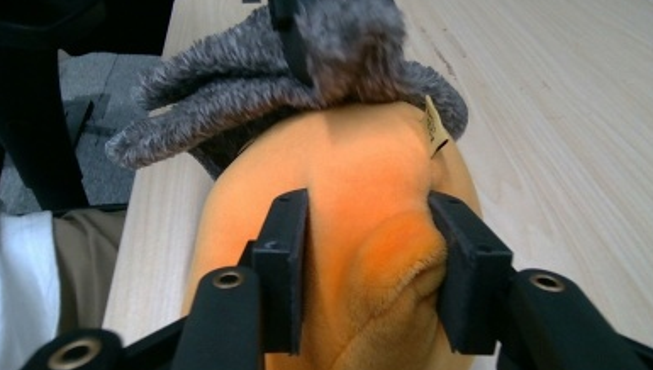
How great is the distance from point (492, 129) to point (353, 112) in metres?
0.205

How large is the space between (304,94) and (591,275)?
19.8 cm

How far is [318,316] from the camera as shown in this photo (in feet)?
0.254

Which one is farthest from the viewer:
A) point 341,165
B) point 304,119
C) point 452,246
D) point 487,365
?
point 487,365

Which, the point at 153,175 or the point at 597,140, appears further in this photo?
the point at 597,140

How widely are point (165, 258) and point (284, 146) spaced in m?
0.125

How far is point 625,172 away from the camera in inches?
10.47

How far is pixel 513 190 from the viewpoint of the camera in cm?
25.0

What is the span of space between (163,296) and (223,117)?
0.112m

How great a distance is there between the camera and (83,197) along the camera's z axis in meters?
0.474

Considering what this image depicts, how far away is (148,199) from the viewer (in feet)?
0.779

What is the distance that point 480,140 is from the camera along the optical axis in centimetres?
28.4

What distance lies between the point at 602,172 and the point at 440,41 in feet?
0.649

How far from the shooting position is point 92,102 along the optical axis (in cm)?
131.8

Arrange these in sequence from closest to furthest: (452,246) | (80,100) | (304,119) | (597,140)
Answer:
(452,246) → (304,119) → (597,140) → (80,100)

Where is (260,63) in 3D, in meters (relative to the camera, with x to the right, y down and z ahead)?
(-0.024, -0.044, 0.134)

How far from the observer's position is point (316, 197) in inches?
3.55

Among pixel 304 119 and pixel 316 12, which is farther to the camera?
pixel 304 119

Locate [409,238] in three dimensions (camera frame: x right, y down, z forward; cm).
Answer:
(1.7, 1.1, 7.6)

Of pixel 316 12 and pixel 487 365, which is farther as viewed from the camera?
pixel 487 365

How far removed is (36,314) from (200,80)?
0.751 feet

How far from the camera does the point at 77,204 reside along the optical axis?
18.23 inches

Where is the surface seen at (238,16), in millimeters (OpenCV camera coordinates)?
(-95, -182, 400)
